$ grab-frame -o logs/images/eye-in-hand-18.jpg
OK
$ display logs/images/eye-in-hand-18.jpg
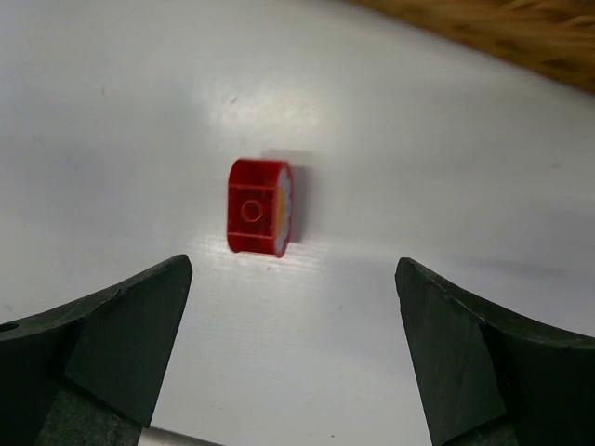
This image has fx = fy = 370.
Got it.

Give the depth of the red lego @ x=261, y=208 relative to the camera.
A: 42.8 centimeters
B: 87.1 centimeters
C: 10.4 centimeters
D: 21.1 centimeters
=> D
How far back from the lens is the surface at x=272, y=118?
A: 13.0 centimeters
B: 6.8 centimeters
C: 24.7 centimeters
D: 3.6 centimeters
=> C
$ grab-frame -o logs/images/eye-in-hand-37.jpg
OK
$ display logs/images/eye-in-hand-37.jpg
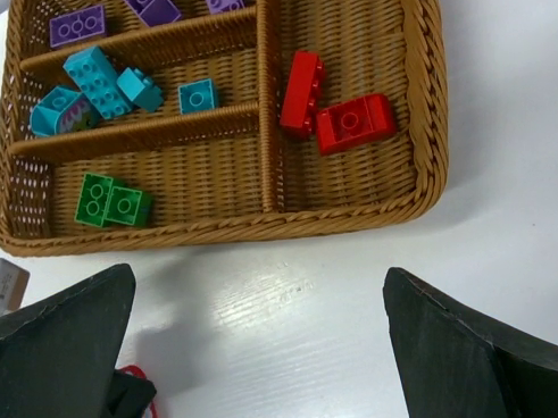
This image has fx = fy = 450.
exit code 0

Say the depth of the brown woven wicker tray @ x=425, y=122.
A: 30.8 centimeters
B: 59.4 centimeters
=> A
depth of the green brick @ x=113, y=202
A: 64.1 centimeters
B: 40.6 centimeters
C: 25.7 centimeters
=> B
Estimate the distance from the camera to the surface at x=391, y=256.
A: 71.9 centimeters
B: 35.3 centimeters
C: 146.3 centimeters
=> B
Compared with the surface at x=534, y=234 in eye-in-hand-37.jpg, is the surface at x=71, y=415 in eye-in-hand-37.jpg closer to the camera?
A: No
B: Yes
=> B
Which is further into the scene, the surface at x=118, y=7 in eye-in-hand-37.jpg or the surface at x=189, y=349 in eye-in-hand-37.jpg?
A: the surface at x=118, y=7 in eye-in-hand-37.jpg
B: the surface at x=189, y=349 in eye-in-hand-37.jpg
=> A
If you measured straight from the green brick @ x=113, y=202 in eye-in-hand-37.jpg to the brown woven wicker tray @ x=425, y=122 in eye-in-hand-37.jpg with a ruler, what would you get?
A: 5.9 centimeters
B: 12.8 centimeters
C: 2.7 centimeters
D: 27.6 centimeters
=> D
